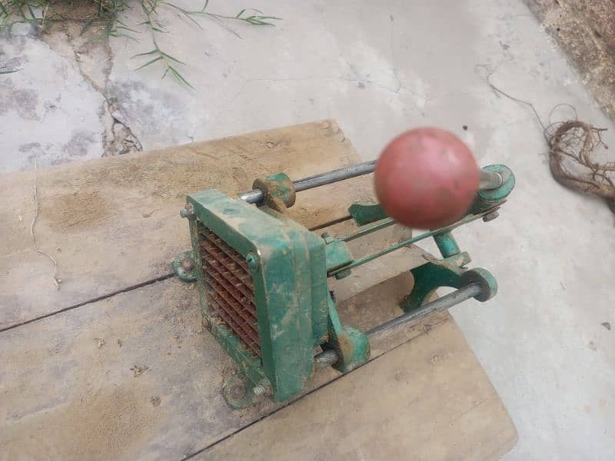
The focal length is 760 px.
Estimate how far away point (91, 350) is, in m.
0.58
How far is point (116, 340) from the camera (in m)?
0.59
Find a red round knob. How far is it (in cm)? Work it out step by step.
Position in the image: (426, 178)
Endpoints: (376, 187), (477, 169)
Size in pixels = sqrt((477 - 376)^2 + (187 - 169)^2) = 103 px
Actual size ≈ 4.9 cm
Depth = focal length * actual size / size in pixels = 760 * 4.9 / 103 = 36.2 cm
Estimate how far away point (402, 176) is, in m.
0.36
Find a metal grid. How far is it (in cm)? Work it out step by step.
Position in the image: (229, 287)
Endpoints: (203, 226), (257, 355)
Size in pixels = sqrt((257 - 203)^2 + (355 - 226)^2) = 140 px
Actual size ≈ 10.1 cm
Depth = focal length * actual size / size in pixels = 760 * 10.1 / 140 = 54.8 cm
